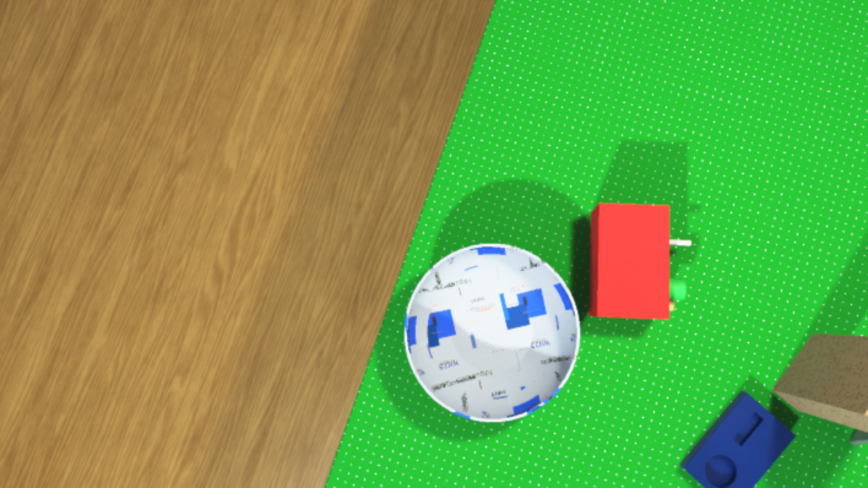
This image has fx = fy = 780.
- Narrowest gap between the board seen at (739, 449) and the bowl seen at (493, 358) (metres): 0.140
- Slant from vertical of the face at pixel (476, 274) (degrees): 48
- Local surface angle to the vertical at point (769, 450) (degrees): 90
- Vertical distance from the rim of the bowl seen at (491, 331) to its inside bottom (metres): 0.061
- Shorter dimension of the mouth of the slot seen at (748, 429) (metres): 0.010
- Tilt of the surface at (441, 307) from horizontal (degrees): 40
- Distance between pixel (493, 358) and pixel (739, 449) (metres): 0.239
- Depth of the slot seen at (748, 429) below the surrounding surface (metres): 0.009
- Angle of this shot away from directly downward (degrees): 7
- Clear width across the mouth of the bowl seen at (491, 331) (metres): 0.151
